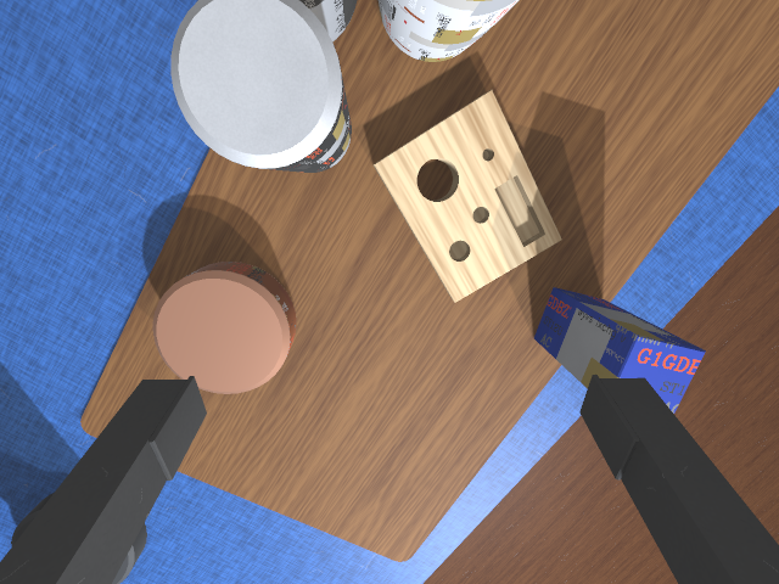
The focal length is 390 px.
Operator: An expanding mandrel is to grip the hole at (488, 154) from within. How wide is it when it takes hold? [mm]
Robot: 7 millimeters
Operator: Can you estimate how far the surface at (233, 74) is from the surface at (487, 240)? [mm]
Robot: 182 millimeters
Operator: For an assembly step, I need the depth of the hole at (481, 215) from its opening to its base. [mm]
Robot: 9 millimeters
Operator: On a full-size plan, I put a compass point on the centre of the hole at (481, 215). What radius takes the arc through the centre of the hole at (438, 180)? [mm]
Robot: 36 millimeters
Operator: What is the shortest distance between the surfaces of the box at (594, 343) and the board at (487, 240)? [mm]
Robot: 35 millimeters
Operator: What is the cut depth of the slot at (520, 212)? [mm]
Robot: 9 millimeters
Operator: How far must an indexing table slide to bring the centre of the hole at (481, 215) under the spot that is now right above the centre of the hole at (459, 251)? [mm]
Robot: 27 millimeters
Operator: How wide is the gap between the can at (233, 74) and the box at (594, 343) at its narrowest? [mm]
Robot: 176 millimeters
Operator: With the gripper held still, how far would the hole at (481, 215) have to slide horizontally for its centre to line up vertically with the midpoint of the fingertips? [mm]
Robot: 75 millimeters
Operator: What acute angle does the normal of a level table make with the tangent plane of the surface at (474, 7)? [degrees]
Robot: 1°
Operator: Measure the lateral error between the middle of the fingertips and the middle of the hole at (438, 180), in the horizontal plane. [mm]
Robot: 64 millimeters
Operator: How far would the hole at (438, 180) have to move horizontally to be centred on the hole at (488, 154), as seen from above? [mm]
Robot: 35 millimeters
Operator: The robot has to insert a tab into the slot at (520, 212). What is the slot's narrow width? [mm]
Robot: 17 millimeters
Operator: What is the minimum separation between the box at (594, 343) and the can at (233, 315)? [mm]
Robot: 178 millimeters
